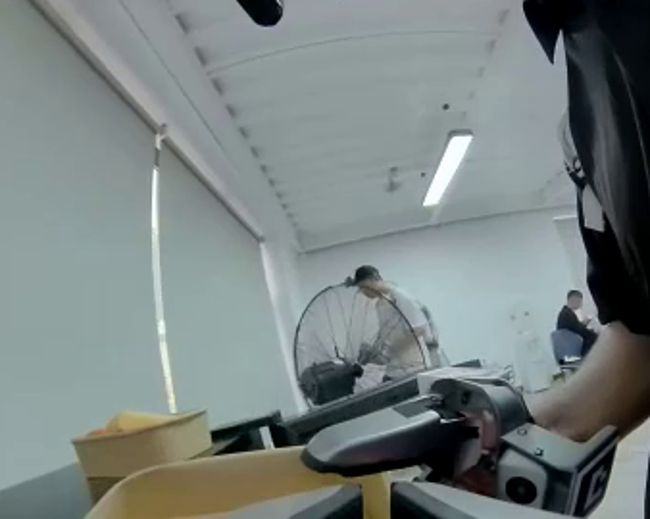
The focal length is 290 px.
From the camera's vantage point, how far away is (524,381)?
295.3 centimetres

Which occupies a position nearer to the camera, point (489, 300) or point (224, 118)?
point (224, 118)

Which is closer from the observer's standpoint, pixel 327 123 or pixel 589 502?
pixel 589 502

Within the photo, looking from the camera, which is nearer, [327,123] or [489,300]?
[327,123]

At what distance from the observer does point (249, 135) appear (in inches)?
88.82

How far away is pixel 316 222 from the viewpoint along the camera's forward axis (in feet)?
12.262

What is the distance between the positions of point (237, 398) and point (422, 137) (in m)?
2.624

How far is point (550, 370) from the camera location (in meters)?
2.918

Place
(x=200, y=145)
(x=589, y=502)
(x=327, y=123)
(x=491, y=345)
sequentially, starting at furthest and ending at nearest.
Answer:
(x=491, y=345) > (x=327, y=123) > (x=200, y=145) > (x=589, y=502)

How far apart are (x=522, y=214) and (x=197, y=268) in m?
4.213

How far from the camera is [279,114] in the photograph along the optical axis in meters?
2.139

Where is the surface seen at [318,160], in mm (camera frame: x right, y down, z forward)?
(-72, -900, 2708)

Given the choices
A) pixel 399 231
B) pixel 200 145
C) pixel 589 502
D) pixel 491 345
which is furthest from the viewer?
pixel 399 231

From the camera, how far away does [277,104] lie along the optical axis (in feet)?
6.738

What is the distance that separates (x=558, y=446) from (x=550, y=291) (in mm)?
4396

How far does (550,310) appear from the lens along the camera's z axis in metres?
3.213

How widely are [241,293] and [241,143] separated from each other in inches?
44.41

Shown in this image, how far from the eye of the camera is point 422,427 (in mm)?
134

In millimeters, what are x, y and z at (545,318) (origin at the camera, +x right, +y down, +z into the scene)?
(2980, 650, 3192)

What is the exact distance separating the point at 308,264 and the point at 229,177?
1990mm

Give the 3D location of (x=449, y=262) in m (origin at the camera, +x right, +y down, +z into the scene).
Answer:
(1.649, -0.015, 3.705)

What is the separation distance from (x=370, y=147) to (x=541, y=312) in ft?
10.061

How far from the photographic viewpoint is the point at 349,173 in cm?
297.6
